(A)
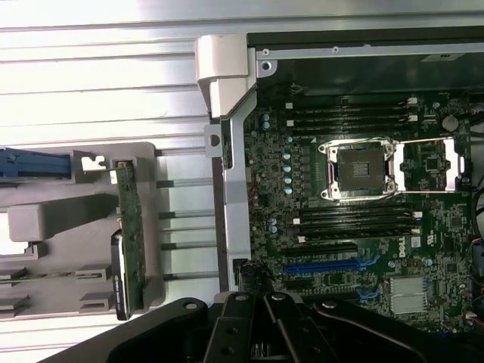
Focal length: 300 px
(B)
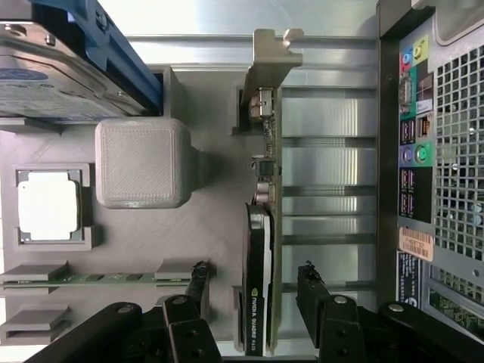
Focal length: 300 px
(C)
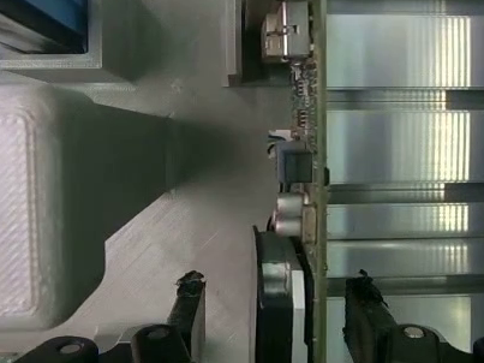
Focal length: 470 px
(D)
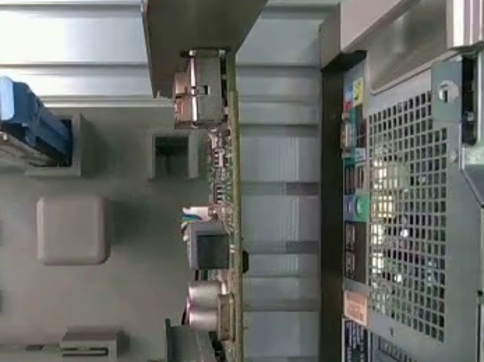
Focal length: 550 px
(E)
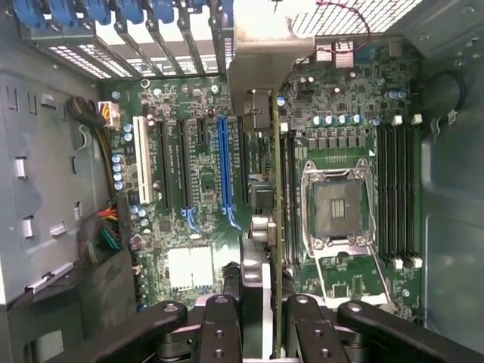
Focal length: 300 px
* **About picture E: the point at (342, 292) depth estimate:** 0.32 metres
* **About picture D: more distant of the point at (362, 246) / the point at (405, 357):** the point at (362, 246)
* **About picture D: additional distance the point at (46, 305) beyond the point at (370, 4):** 0.05 metres
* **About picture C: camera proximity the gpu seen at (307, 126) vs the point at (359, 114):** the gpu seen at (307, 126)
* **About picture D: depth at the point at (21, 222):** 0.34 metres
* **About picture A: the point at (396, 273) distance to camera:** 0.37 metres
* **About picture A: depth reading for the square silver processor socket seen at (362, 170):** 0.36 metres
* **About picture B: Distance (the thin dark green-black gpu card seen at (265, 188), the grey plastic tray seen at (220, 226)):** 0.08 metres
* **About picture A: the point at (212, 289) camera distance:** 0.38 metres
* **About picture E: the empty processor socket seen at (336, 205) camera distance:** 0.31 metres
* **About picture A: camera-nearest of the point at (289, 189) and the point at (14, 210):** the point at (14, 210)
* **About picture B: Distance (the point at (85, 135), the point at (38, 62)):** 0.13 metres
